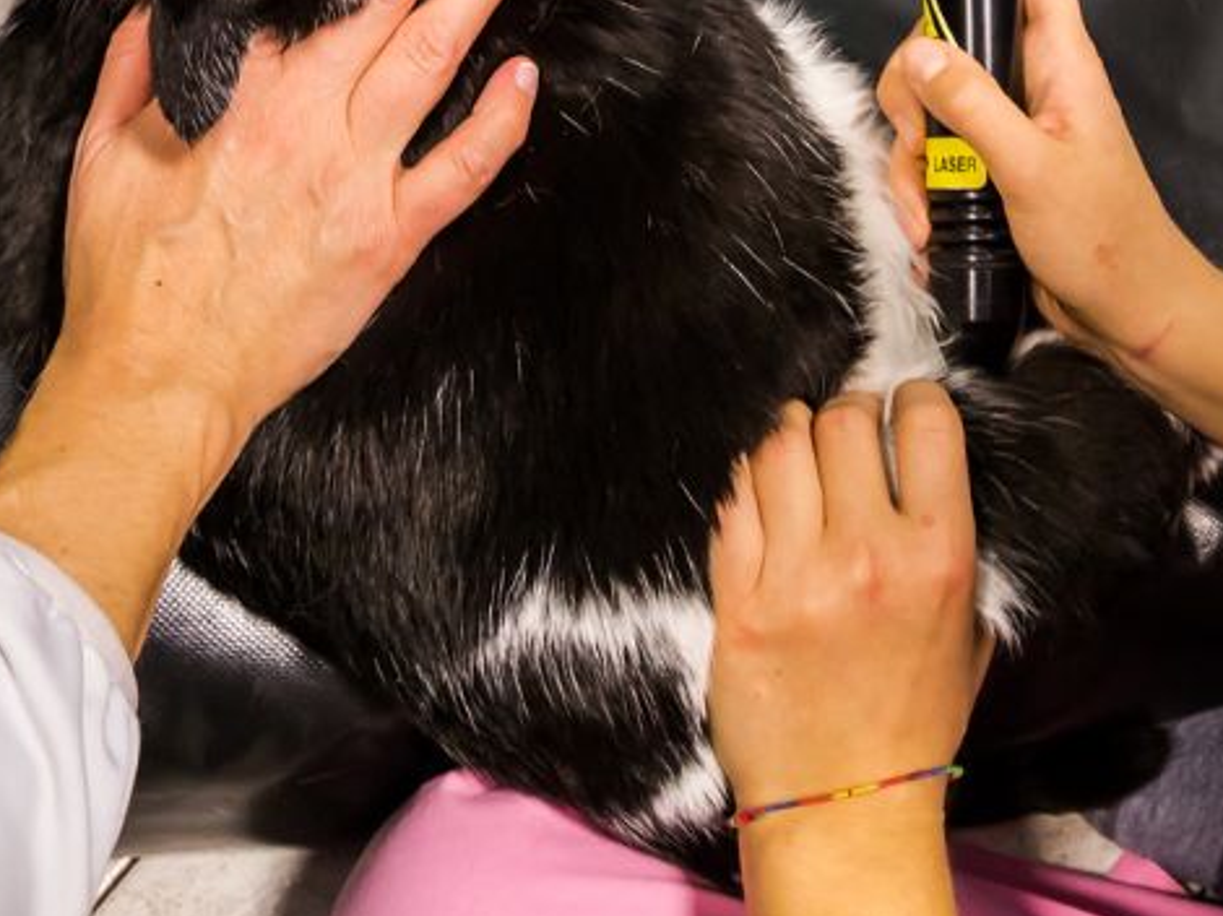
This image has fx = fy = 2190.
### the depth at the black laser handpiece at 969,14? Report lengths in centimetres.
60.9 centimetres

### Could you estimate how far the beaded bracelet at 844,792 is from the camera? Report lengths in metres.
0.598 metres

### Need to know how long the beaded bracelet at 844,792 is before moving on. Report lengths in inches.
2.6 inches

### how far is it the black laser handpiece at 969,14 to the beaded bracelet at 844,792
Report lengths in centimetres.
21.7 centimetres

